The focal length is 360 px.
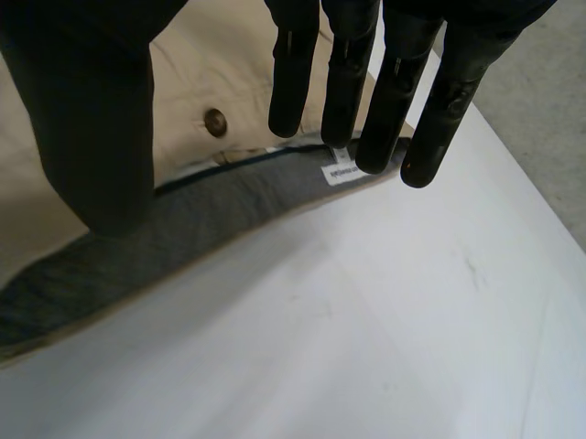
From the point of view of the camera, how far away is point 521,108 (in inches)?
23.88

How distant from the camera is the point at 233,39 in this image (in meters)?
0.294

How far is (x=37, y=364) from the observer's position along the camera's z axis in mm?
137

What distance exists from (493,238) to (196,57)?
14.70 inches

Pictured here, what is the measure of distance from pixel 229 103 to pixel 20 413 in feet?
0.691

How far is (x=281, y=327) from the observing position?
8.08 inches

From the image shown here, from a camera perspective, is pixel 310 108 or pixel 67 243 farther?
pixel 310 108

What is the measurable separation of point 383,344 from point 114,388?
167 mm

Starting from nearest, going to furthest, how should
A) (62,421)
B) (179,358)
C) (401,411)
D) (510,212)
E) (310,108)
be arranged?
(62,421), (179,358), (401,411), (310,108), (510,212)

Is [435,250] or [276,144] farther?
[435,250]

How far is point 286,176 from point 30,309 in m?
0.171

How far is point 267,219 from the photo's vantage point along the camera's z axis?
0.771 feet

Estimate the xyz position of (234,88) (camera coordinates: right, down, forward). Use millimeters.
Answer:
(-42, -97, 272)

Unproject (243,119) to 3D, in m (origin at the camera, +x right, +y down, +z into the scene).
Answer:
(-0.034, -0.071, 0.265)

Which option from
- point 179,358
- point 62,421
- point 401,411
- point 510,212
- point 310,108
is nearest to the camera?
point 62,421

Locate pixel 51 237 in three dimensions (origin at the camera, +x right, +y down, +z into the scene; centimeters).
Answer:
(-10.5, 0.9, 15.7)

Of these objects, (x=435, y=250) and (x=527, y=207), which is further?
(x=527, y=207)

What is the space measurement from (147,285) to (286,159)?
5.56 inches

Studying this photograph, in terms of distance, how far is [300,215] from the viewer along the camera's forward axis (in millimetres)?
255

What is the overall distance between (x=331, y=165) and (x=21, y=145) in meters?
0.210

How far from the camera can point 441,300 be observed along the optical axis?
30.5cm

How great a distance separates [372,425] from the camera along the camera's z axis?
211 millimetres

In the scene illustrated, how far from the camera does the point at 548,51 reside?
55.9 cm
